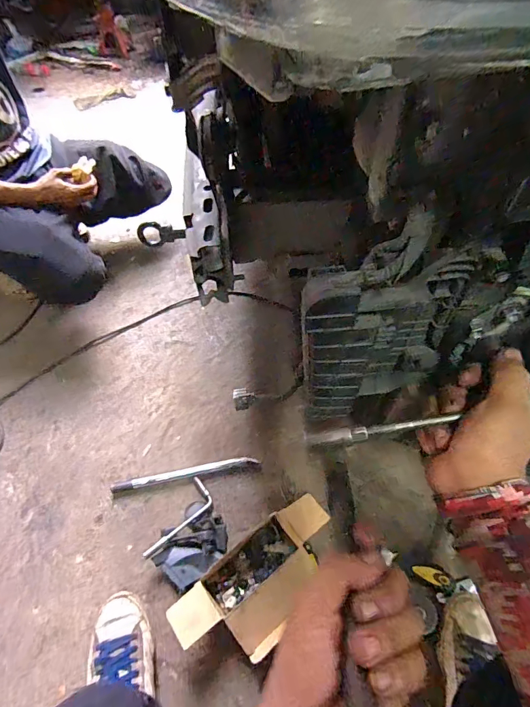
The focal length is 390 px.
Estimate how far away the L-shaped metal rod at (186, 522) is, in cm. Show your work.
Opposite edges: (201, 480), (148, 559)
Physical size ≈ 18.6 cm
Size in the image = √((201 − 148)² + (559 − 480)²) = 95 px
Depth = focal length × physical size ÷ size in the image = 390 × 18.6 ÷ 95 = 76.4 cm
